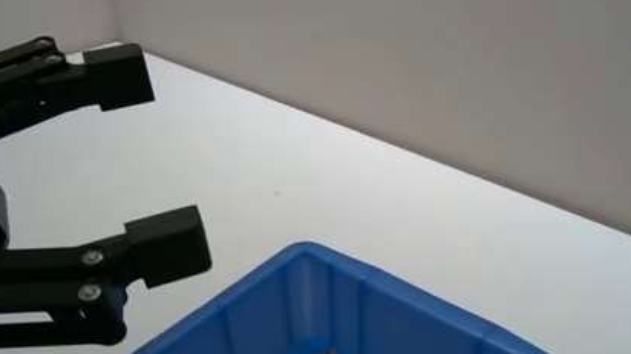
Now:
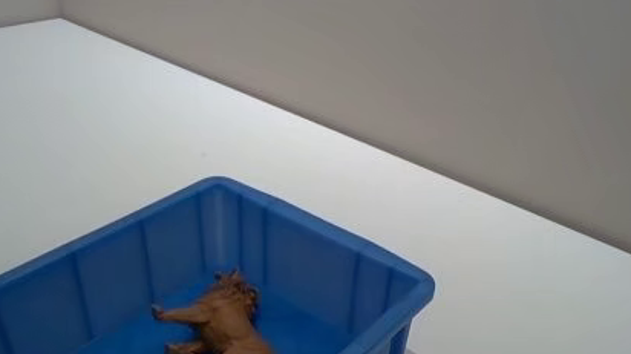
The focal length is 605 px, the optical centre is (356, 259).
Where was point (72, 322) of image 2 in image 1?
out of view
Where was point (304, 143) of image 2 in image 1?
[385, 172]
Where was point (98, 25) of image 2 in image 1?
[156, 46]
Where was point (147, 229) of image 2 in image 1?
[229, 315]
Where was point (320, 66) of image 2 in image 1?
[399, 84]
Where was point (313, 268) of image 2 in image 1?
[422, 351]
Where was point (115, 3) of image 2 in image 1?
[172, 24]
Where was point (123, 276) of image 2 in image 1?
out of view
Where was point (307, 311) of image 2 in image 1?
out of view
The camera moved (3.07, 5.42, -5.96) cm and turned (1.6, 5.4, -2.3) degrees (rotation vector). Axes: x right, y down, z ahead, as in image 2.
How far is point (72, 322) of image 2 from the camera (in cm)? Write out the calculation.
Match in image 1: out of view, so can't triangulate
Depth by eye ≈ 35.2 cm
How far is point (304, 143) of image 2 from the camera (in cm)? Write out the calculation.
Match in image 1: (385, 172)
Lens distortion: small
Corrected for the turn = (385, 172) rotated by (-1.6, -5.4, 2.3) degrees = (331, 189)
Disparity in y = 189 − 143 = 46 px
Pixels from centre = 189 − 259 = -70 px
Depth = (focal length × move down − pixels from centre × move ahead) / disparity = (605 × 5.42 − (-70) × (-5.96)) / 46 = (3279.1 − 417.2) / 46 = 2861.9 / 46 = 62.2 cm
